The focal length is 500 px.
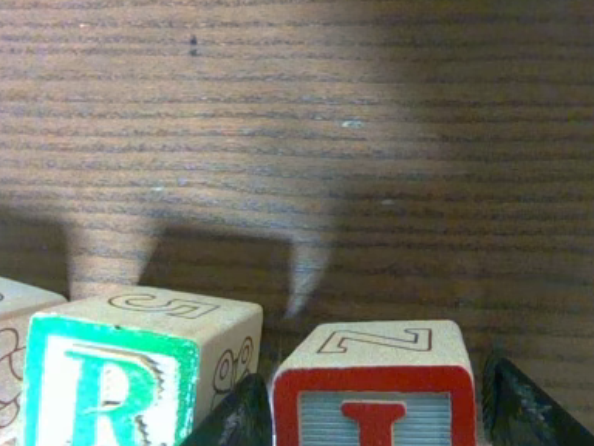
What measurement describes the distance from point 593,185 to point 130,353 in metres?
0.09

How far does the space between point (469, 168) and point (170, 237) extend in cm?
6.6

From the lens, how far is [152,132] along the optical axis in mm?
115

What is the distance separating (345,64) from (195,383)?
0.07m

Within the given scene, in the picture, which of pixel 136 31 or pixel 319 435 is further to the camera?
pixel 136 31

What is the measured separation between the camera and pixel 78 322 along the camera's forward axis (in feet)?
0.28

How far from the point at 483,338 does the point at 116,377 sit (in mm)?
67

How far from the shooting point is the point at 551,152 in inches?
3.68

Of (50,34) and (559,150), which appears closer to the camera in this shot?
(559,150)

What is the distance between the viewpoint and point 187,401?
0.08 m

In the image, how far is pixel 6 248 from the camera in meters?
0.12

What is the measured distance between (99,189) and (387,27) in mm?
72

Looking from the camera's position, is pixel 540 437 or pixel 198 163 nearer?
pixel 540 437

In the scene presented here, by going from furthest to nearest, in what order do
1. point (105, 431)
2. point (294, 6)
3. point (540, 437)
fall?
1. point (294, 6)
2. point (105, 431)
3. point (540, 437)

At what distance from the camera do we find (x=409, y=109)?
10.1cm

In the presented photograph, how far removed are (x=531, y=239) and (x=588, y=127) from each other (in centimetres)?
2.5

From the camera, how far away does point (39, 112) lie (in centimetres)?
12.2

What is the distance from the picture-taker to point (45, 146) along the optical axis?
0.399ft

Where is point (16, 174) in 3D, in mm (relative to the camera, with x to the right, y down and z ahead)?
(-63, -11, 124)

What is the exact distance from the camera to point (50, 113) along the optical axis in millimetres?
121

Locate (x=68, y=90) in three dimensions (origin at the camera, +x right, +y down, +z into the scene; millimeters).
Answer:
(-50, -30, 120)

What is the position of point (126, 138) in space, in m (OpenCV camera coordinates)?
(-0.037, -0.019, 0.117)

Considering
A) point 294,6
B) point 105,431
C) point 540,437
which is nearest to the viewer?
point 540,437
